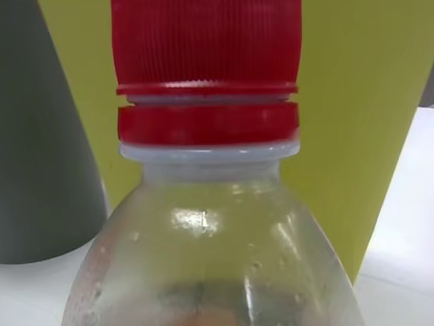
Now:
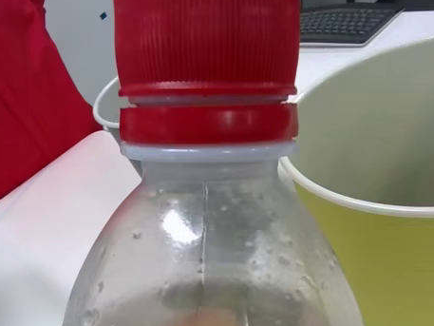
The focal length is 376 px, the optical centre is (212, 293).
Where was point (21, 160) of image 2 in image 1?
out of view
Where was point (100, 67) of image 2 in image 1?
out of view
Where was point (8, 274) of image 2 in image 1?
out of view
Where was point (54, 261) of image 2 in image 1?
out of view
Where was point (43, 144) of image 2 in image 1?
out of view
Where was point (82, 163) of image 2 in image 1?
out of view
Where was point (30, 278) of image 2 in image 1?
out of view
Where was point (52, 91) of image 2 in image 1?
out of view
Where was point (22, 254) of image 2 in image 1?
out of view
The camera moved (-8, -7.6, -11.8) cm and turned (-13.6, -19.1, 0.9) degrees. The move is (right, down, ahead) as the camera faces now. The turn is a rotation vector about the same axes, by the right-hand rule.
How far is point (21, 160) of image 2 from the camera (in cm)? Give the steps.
In image 1: out of view, so can't triangulate
Depth: about 89.9 cm
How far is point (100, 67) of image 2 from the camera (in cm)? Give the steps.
In image 1: out of view, so can't triangulate
Depth: about 170.2 cm
